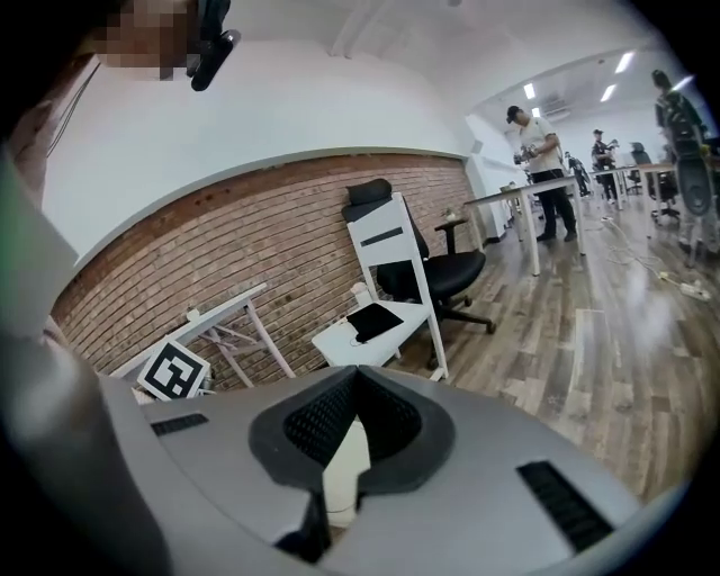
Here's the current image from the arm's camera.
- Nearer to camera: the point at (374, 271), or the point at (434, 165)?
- The point at (374, 271)
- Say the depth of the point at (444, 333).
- 102.4 cm
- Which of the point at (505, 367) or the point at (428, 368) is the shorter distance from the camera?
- The point at (505, 367)
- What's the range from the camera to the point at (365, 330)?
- 60.3 cm
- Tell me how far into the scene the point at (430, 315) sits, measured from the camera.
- 63.2 cm
